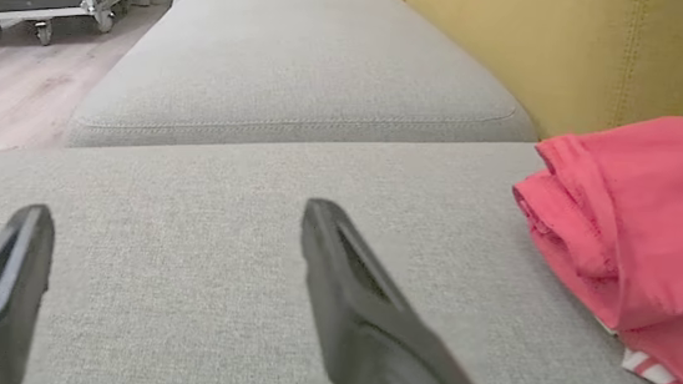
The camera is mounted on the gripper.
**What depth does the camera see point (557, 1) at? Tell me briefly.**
It's roughly 0.757 meters from the lens.

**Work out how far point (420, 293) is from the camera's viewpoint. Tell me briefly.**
It's roughly 0.323 meters from the lens.

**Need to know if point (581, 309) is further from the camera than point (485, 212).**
No.

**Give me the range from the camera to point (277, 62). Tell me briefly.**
The camera is 0.793 meters from point (277, 62).

